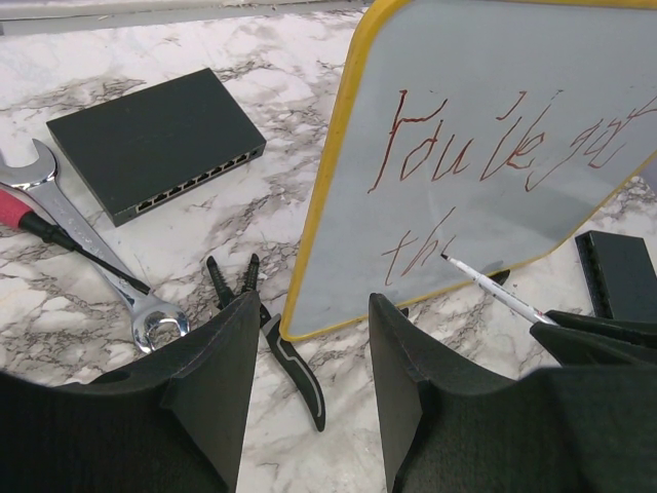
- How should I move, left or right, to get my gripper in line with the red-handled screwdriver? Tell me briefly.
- It's left for the red-handled screwdriver.
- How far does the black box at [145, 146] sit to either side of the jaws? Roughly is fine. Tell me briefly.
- Approximately 16 cm to the left.
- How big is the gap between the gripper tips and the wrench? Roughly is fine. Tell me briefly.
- About 31 cm.
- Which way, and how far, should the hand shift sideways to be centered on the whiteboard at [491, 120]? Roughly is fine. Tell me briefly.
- My estimate is 9 cm to the right.
